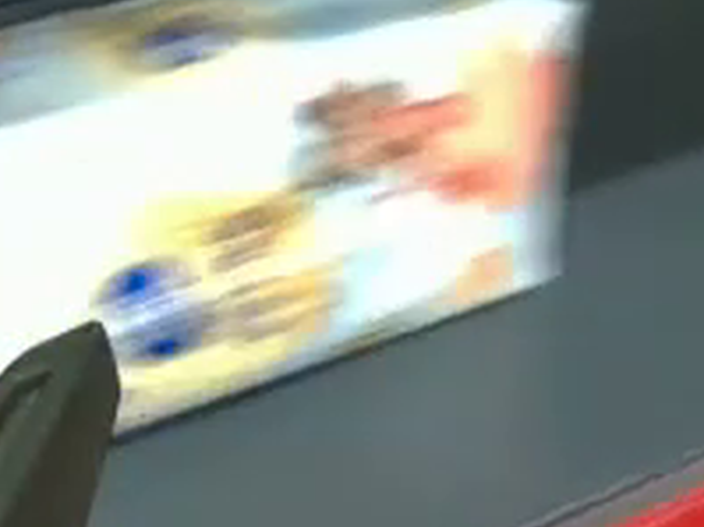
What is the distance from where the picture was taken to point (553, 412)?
1.147ft

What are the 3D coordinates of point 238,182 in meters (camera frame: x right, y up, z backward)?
(-0.029, 0.020, -0.321)

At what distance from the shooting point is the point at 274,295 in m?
0.342

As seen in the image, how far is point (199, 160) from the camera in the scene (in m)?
0.314

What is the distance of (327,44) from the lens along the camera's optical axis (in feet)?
1.046

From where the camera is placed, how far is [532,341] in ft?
1.240

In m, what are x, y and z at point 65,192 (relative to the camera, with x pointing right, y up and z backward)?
(-0.071, 0.016, -0.306)

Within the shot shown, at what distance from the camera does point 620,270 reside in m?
0.404

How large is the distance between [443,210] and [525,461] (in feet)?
0.258

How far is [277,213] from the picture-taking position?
0.330 metres

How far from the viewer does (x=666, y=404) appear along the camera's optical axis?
34.7 cm

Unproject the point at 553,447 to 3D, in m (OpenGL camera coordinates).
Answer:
(0.059, -0.054, -0.337)

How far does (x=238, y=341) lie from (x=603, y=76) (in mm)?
250

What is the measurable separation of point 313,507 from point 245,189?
0.297 ft

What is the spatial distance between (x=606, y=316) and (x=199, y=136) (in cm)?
15.1

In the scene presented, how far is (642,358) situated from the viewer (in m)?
0.365

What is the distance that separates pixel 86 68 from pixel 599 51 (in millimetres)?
293
